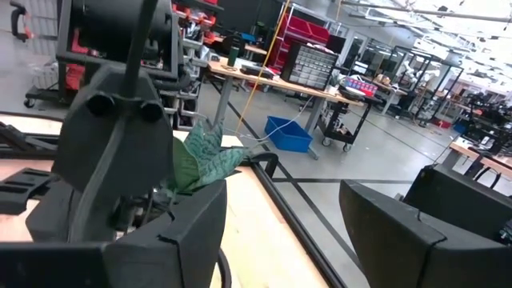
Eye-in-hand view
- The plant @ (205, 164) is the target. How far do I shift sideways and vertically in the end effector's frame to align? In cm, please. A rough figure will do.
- left by 8 centimetres, down by 9 centimetres
